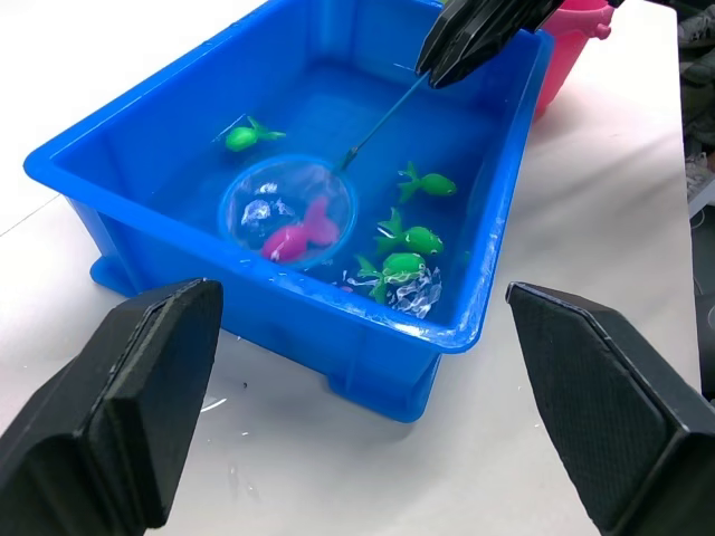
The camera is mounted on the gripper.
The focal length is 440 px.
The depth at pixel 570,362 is 74 millimeters.
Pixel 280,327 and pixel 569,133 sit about 346 millimeters from each other.
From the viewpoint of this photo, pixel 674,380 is 59 millimeters away.
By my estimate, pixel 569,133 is 402 millimeters from the camera.
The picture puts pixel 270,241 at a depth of 229 millimeters.
